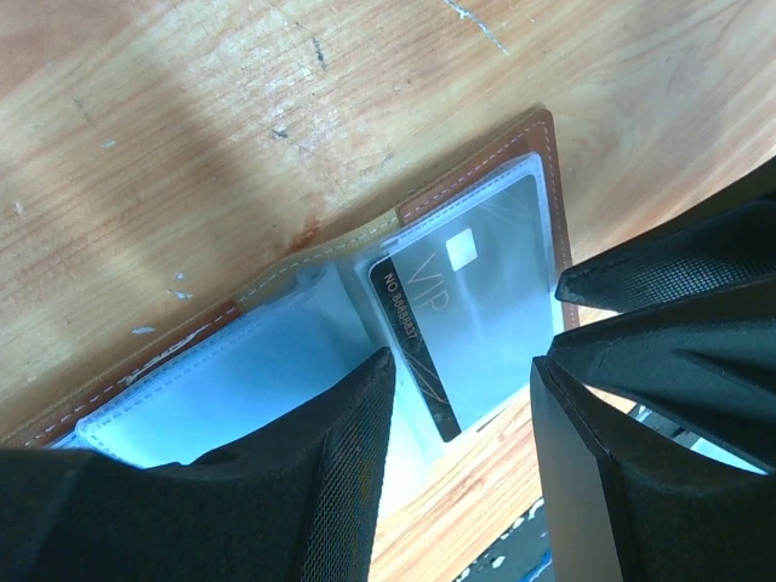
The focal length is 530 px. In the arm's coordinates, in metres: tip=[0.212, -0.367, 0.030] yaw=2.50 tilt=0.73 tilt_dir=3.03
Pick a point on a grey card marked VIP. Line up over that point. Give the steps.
Grey card marked VIP: pixel (475, 297)
Spot straight below the gripper: (430, 335)
Gap right in the picture ≈ 0.017 m
Gap up in the picture ≈ 0.008 m
Picture right, in the arm's axes = (cos(yaw), sin(yaw)) = (cos(2.50), sin(2.50)) = (-0.801, 0.598)
Picture up, in the arm's axes = (-sin(yaw), cos(yaw)) = (-0.598, -0.801)
Move = gap right × picture right + gap up × picture up = 0.017 × (-0.801, 0.598) + 0.008 × (-0.598, -0.801) = (-0.018, 0.004) m
Goal = tip + move = (0.212, -0.367) + (-0.018, 0.004) = (0.194, -0.363) m
Length of the move = √((-0.018)² + 0.004²) = 0.018 m
Lined up already (within 0.02 m)? 0.018 < 0.02, so yes
